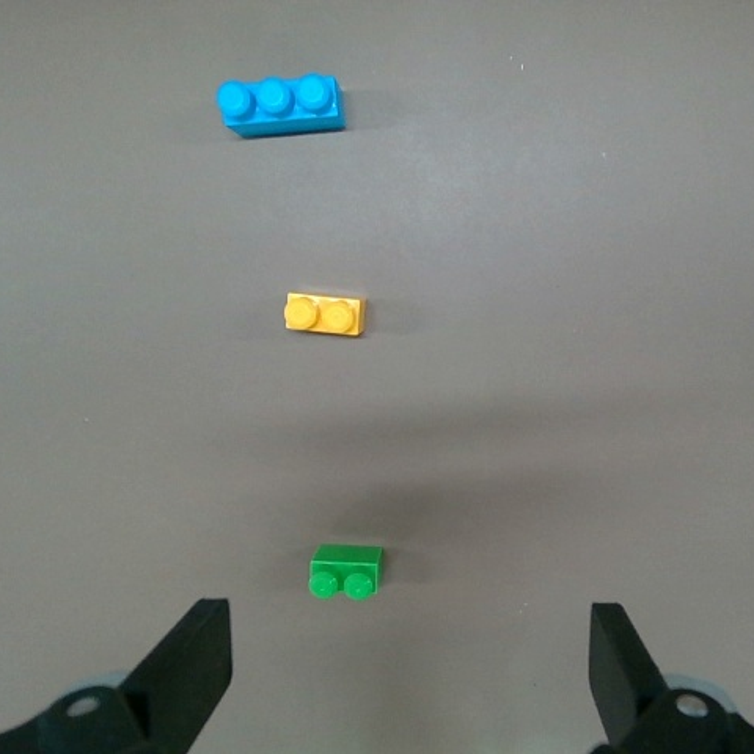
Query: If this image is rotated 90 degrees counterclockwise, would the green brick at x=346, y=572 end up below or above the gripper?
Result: Below.
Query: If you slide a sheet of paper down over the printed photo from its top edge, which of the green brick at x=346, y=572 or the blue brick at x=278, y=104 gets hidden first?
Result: The blue brick.
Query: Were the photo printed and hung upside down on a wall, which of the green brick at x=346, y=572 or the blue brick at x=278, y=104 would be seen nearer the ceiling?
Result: The green brick.
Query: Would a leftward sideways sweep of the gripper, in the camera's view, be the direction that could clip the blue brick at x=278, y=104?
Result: Yes.
